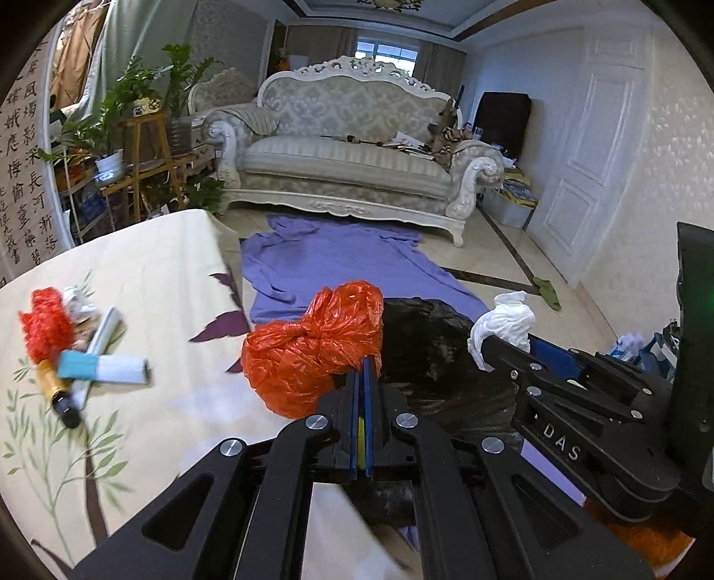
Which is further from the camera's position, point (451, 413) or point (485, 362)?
point (451, 413)

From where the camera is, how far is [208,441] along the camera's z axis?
0.130 meters

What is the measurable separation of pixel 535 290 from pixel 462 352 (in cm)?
156.8

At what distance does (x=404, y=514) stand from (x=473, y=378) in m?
0.215

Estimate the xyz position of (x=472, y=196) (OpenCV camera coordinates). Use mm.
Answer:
(701, -648, 1527)

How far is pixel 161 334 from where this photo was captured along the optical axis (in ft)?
0.579

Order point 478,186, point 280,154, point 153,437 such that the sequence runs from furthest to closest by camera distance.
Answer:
point 478,186 → point 280,154 → point 153,437

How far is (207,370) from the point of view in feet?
0.542

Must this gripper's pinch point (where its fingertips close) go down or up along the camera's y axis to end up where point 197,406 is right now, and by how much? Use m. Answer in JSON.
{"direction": "down", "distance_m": 0.034}

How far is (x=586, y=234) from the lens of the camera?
5.091 ft

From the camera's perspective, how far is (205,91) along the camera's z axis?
2013 mm

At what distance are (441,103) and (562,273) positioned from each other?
1704 mm

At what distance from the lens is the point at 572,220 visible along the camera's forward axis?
1.694 m

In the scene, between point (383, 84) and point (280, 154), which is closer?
point (280, 154)

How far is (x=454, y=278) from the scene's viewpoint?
4.762 ft

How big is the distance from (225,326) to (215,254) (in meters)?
0.109

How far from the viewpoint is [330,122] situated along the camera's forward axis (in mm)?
1753

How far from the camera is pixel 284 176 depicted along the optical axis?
146.7 centimetres

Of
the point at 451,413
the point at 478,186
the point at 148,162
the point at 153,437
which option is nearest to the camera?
the point at 153,437

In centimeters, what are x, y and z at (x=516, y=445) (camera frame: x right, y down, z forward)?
(16.3, 15.2, 22.4)

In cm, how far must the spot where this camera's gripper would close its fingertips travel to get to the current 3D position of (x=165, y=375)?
14.2

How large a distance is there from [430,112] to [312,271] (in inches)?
62.91

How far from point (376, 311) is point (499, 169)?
174.5cm

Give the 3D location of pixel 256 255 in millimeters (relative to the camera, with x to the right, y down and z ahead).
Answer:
(-526, -226, 1305)

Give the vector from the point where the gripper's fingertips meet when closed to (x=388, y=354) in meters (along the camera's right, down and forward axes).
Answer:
(0.041, 0.044, 0.263)

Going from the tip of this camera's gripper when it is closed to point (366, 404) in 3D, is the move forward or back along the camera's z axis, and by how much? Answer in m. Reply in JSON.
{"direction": "back", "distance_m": 0.038}
